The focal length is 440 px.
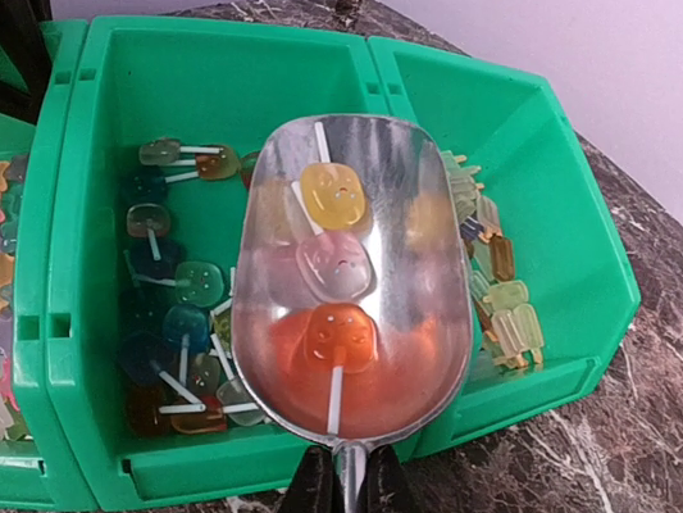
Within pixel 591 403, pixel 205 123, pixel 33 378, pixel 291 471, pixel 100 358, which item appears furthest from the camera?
pixel 591 403

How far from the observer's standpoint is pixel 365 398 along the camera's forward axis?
9.6 cm

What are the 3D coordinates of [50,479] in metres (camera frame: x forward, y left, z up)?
(0.107, 0.093, -0.072)

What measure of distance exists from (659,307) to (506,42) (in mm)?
387

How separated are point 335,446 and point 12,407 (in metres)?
0.142

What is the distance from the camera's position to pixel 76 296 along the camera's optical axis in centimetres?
10.4

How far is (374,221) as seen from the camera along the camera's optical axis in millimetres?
122

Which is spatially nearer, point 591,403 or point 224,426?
point 224,426

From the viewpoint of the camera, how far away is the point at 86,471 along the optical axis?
0.109 m

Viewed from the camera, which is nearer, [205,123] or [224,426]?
[224,426]

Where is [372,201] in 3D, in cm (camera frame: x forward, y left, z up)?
(12.5, -0.9, 1.6)

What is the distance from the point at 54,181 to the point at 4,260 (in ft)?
0.278

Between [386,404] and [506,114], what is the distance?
0.210 m

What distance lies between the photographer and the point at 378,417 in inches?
3.66

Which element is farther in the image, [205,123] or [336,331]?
[205,123]

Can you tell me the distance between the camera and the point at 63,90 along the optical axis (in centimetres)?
12.7

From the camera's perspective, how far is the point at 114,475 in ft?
0.373

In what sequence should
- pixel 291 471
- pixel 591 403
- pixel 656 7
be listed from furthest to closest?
pixel 656 7 > pixel 591 403 > pixel 291 471

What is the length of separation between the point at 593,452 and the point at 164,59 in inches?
11.84

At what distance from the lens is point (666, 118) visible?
38.6 centimetres

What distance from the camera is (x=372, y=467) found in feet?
0.272

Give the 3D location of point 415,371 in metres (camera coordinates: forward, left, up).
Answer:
(0.100, -0.017, -0.027)

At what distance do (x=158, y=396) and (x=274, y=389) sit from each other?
0.274ft
